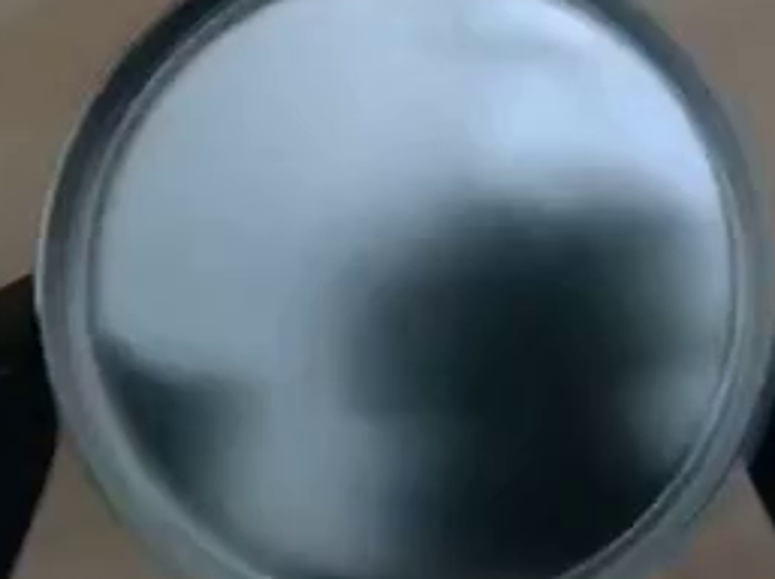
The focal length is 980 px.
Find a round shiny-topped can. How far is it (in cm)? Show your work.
Location: (411, 284)
Edges: (88, 458), (725, 120)
Size in pixels = sqrt((725 - 88)^2 + (458 - 120)^2) = 721 px
True size: about 6.7 cm
Distance = focal length * true size / size in pixels = 980 * 6.7 / 721 = 9.1 cm
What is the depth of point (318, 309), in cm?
9.2
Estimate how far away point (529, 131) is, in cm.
9.1
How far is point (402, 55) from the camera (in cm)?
9.4
